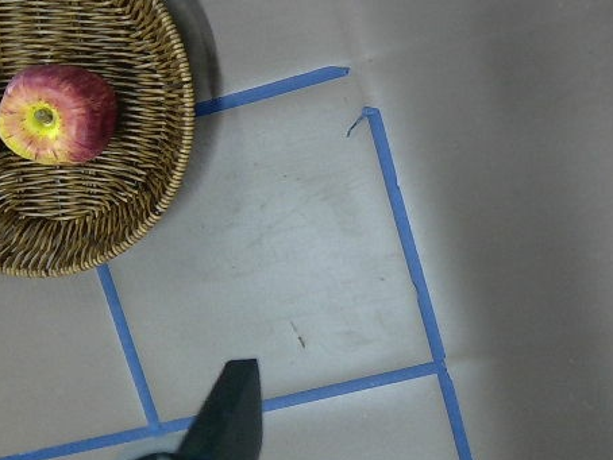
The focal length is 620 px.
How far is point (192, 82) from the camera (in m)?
0.465
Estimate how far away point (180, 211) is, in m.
0.477
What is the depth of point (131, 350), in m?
0.494
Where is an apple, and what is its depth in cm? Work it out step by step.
Position in the image: (57, 108)
Edges: (56, 65), (56, 163)
Apparent size = 163 − 65 = 98 px
Actual size ≈ 6.4 cm
Distance = focal length × actual size ÷ apparent size = 620 × 6.4 ÷ 98 = 40.5 cm
